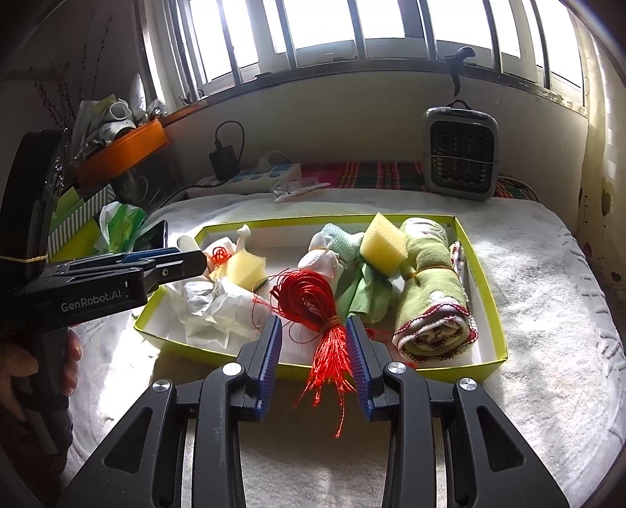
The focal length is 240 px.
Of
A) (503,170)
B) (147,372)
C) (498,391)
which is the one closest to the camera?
(498,391)

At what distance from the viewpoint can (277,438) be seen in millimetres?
123

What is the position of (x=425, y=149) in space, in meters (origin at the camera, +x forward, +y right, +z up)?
(0.286, 0.161, 0.161)

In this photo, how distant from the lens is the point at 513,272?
0.556ft

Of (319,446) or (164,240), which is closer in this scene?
(319,446)

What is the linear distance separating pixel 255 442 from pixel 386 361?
0.361 ft

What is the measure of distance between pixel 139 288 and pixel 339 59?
0.514 m

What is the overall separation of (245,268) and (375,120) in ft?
1.281

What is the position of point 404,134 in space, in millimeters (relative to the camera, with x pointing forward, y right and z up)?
(400, 183, 252)

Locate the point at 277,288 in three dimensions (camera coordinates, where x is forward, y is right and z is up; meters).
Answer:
(0.159, -0.023, -0.018)

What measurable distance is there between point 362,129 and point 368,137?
0.020 m

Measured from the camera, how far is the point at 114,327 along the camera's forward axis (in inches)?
8.60

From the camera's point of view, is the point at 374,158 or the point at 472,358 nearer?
the point at 472,358

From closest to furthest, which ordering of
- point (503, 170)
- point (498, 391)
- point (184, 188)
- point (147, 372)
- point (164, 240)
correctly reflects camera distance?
point (498, 391) → point (147, 372) → point (164, 240) → point (503, 170) → point (184, 188)

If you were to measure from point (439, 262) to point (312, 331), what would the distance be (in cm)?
9.9

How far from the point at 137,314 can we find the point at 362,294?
0.253 metres

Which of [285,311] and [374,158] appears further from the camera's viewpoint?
[374,158]

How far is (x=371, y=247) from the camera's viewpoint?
0.164 metres

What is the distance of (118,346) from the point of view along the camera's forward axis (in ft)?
0.639

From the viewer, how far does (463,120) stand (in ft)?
0.748

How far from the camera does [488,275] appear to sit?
17.7 centimetres

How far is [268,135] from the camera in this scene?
0.476 meters

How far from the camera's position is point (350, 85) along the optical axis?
0.364 metres
